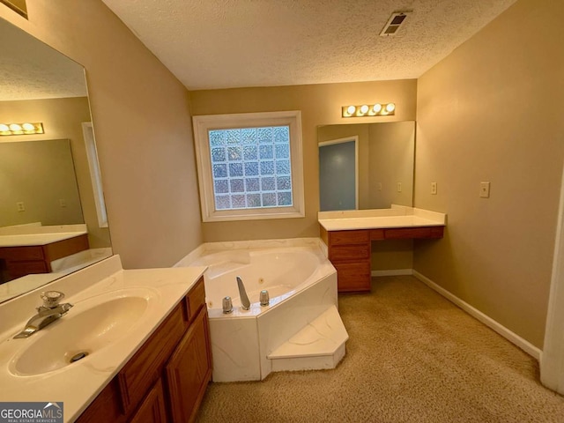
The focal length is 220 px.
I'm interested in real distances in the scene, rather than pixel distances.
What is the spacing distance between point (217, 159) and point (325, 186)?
1.38m

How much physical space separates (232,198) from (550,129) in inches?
106

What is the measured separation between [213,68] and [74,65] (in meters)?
1.22

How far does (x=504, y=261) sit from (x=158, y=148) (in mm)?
2798

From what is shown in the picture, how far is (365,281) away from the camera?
7.64ft

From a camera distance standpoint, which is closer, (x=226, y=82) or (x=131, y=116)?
(x=131, y=116)

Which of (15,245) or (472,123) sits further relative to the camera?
(472,123)

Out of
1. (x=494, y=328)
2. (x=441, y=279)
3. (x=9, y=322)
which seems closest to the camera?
(x=9, y=322)

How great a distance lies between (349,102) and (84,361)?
2.89 meters

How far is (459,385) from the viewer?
1332 mm

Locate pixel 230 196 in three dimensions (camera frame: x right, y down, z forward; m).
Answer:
(-0.65, -0.18, 2.78)

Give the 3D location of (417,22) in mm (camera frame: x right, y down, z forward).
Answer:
(979, -1369, 1590)

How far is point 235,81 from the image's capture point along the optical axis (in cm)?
234

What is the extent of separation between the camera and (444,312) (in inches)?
79.9

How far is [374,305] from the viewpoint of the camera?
7.18ft

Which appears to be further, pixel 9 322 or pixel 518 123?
pixel 518 123

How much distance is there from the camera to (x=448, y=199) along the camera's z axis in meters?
2.14

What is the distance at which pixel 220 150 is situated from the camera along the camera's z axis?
270cm

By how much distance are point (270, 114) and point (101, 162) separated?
71.0 inches

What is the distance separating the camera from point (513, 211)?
1.53m

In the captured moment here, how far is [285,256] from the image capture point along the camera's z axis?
8.27ft

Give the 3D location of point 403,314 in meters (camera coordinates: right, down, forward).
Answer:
(1.12, 0.95, 2.04)

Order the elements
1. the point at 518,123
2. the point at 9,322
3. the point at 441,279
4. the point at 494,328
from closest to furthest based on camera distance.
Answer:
the point at 9,322
the point at 518,123
the point at 494,328
the point at 441,279
